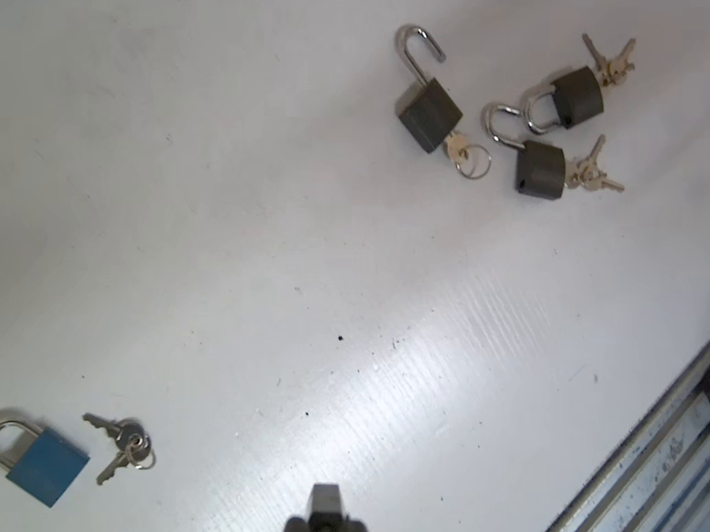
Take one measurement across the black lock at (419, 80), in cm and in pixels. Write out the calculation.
Real size ≈ 7.2 cm
Edges: (404, 25), (439, 146)
Apparent size = sqrt((439 - 404)^2 + (146 - 25)^2) = 126 px
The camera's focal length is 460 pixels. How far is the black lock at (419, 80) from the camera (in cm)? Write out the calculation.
Distance = focal length * real size / apparent size = 460 * 7.2 / 126 = 26.3 cm
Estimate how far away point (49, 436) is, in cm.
21.1
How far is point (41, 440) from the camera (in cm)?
21.0
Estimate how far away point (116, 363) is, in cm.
22.8
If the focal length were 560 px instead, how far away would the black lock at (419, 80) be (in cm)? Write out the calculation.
Distance = focal length * real size / apparent size = 560 * 7.2 / 126 = 32.0 cm
